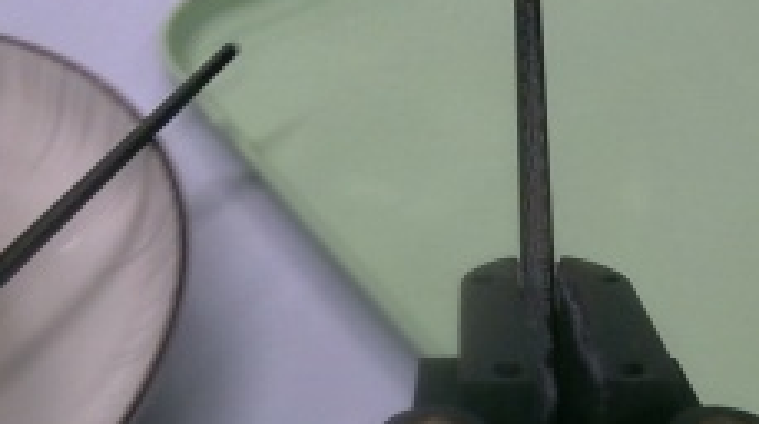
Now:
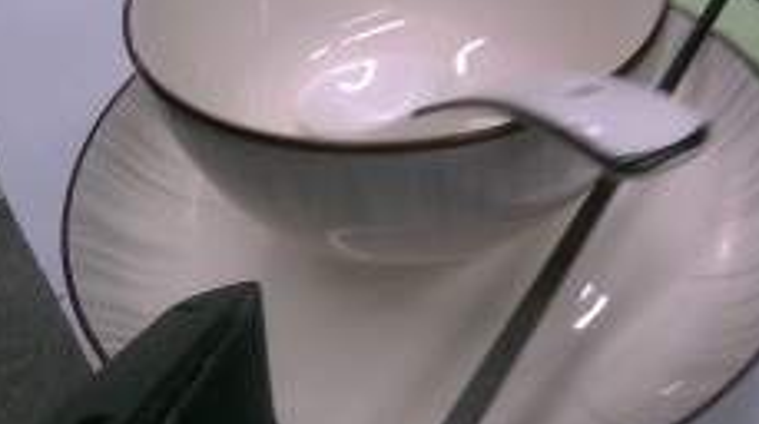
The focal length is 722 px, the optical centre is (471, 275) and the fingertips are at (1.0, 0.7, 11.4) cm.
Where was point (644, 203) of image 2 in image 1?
[57, 336]
